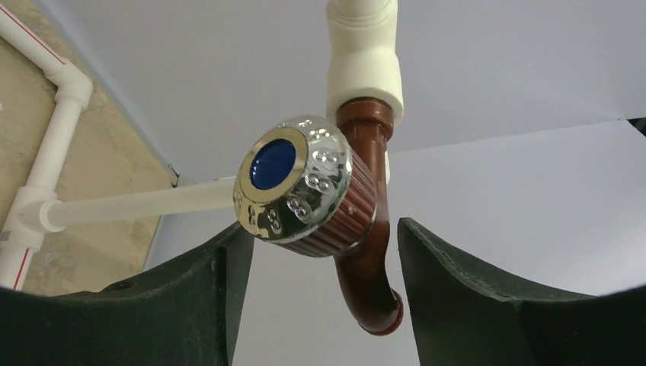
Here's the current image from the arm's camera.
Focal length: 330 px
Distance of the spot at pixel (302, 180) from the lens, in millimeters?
86 millimeters

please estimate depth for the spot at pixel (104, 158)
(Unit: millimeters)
483 millimeters

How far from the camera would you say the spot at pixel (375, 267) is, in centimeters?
11.7 centimeters

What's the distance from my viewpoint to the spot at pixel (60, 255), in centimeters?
39.5 centimeters

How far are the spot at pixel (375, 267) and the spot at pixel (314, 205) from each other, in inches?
1.7 inches

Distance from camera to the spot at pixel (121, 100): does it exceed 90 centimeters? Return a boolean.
False

